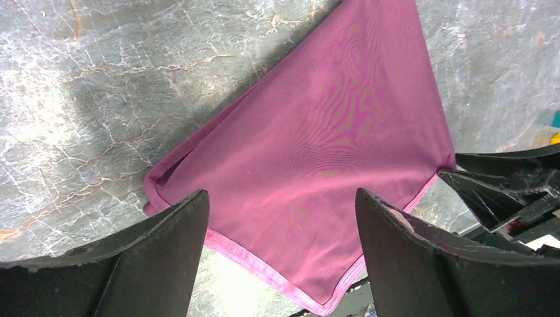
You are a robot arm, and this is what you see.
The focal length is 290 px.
Input: Align with the cloth at (333, 129): left or right?
Output: Right.
Input: how much further forward from the gripper tips to the cloth at (333, 129)
Output: 8.8cm.
